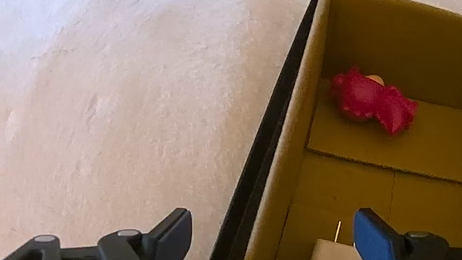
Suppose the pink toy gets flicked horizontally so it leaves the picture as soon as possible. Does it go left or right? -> Right.
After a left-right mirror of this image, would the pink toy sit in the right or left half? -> Left.
